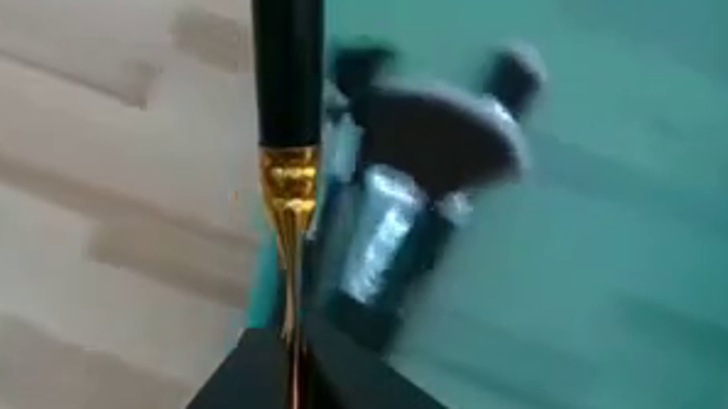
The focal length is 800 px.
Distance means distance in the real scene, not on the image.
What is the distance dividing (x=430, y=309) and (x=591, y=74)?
0.352 feet

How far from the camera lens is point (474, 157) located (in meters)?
0.301

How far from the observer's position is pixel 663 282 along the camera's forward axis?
12.03 inches

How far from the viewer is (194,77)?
29.1 cm

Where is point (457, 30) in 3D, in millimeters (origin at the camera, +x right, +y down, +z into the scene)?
(33, -65, 310)

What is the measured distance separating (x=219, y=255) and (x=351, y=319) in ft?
0.171

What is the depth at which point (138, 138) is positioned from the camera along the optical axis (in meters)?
0.284

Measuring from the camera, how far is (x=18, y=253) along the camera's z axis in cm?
27.0

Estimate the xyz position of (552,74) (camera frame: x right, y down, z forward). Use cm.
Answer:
(6.8, -4.8, 31.3)

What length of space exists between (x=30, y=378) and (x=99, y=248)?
52 millimetres

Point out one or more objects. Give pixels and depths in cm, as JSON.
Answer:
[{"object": "dark-headed brush", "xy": [417, 162], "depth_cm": 29.6}, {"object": "dark-handled brush", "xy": [288, 69], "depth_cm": 9.9}]

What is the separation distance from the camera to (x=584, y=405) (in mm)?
293

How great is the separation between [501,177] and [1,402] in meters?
0.196

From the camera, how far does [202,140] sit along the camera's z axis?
28.8 centimetres

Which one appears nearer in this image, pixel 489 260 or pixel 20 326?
pixel 20 326

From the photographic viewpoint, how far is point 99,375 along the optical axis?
0.268m

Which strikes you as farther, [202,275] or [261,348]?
[202,275]

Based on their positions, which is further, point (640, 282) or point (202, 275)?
point (640, 282)
